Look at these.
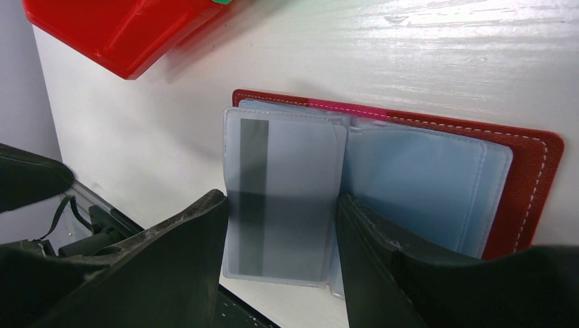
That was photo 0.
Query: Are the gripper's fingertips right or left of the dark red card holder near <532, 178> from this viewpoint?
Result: left
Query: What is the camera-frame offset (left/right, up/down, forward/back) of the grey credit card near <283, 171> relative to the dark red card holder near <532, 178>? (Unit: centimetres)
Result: left 8.6 centimeters, up 0.1 centimeters, forward 3.9 centimeters
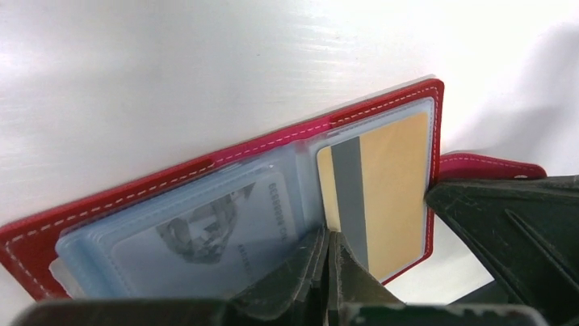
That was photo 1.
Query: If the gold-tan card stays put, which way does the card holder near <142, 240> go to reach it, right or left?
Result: right
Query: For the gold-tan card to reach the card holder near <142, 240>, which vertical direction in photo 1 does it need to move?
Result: down
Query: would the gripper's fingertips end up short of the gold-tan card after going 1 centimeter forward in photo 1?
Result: yes
